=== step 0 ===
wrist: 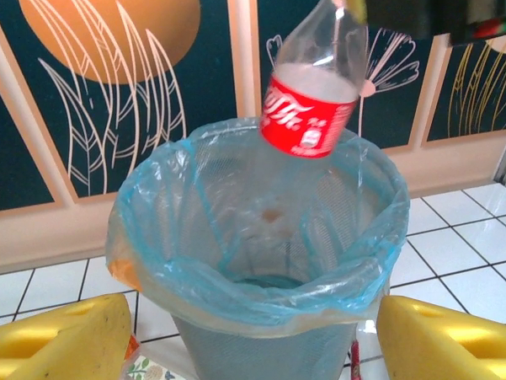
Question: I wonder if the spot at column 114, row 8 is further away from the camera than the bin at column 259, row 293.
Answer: yep

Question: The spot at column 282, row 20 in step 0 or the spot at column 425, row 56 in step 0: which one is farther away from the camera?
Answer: the spot at column 425, row 56 in step 0

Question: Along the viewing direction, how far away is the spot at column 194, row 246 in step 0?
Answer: 17 inches

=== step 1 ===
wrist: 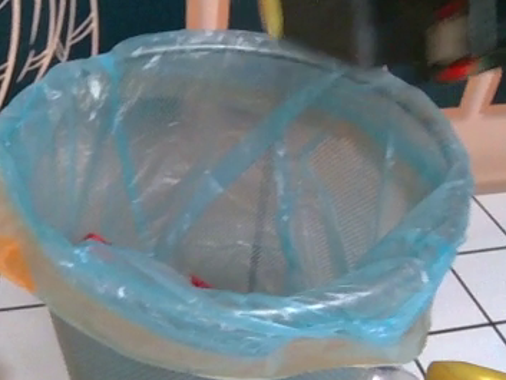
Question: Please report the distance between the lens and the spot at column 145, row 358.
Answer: 9 inches

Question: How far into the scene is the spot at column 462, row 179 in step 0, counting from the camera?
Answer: 31 inches

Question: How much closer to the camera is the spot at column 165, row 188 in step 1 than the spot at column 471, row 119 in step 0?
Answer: 9 inches

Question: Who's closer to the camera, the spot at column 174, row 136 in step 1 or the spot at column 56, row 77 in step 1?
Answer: the spot at column 56, row 77 in step 1

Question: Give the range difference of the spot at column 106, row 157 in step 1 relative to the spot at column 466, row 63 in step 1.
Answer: 10 inches

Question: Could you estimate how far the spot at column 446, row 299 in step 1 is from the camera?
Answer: 25 inches

